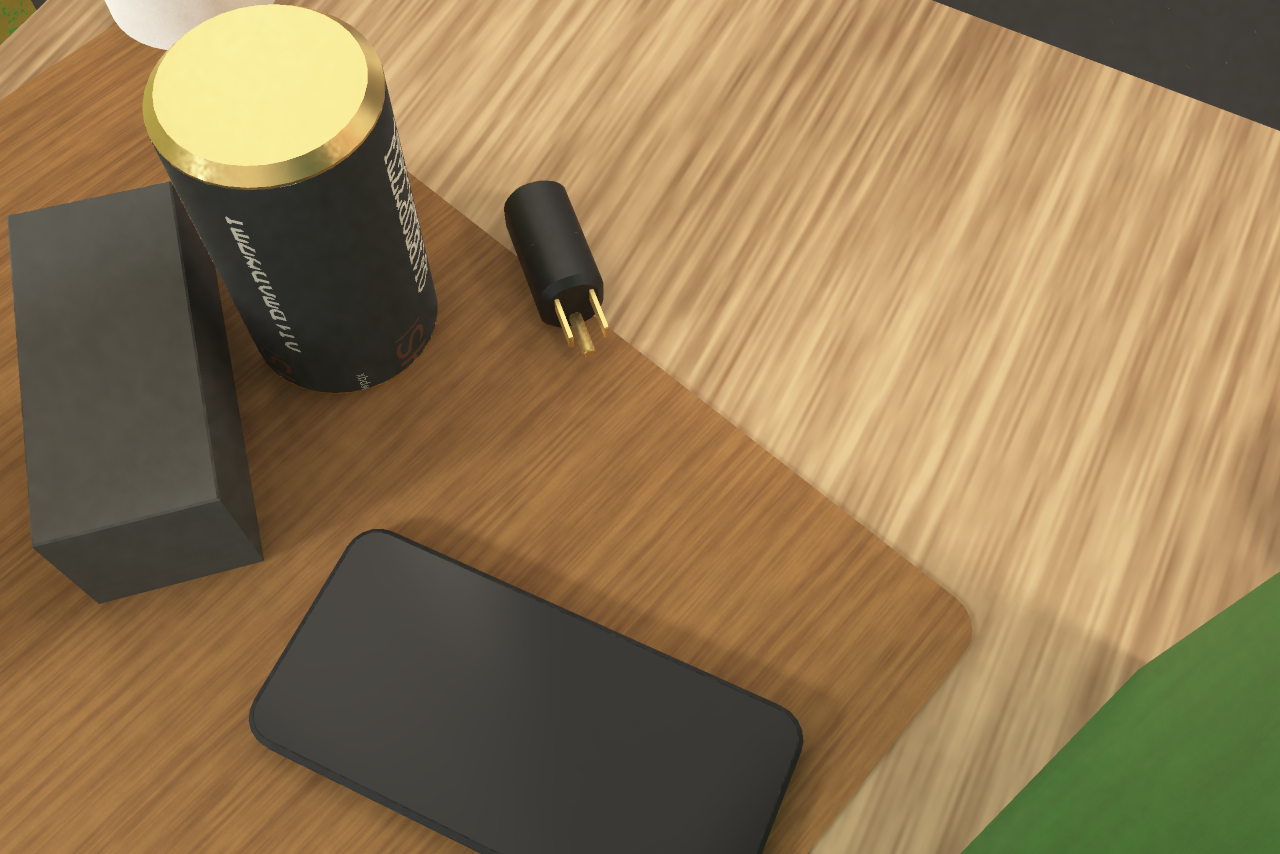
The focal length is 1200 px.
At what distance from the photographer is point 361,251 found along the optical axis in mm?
356

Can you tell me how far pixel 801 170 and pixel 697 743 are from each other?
9.10 inches

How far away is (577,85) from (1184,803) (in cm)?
38.6

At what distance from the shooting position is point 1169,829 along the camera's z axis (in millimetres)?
168

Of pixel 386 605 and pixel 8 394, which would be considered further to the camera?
pixel 8 394

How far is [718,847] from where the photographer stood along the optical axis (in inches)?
13.70

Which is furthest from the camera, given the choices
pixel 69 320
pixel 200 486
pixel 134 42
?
pixel 134 42

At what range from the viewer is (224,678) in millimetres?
375

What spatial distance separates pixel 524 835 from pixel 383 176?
19.5cm

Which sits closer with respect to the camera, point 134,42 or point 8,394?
point 8,394

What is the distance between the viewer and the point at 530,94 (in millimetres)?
488

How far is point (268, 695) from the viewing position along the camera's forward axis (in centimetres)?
36.5

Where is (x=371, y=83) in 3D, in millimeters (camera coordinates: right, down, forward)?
(-74, -94, 329)

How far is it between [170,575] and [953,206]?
31.5 centimetres

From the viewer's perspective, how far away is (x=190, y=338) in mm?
372

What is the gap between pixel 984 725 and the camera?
37.5cm

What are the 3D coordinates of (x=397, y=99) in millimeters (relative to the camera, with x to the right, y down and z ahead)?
(-98, -133, 485)
